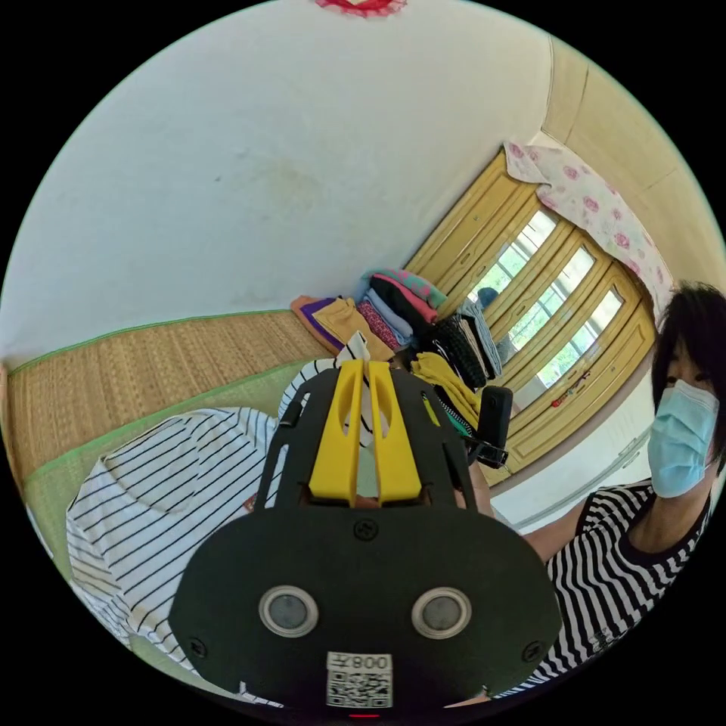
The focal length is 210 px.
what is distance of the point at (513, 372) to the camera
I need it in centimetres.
~166.6 centimetres

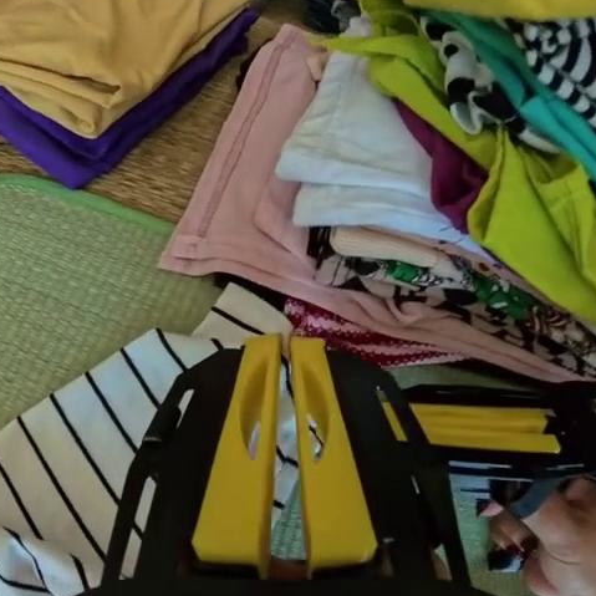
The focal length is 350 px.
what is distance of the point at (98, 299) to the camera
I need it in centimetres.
~25.0 centimetres

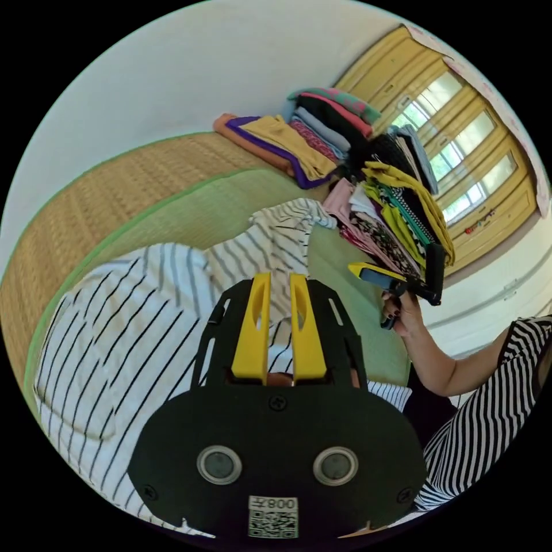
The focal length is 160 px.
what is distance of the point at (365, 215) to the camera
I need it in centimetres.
~56.2 centimetres

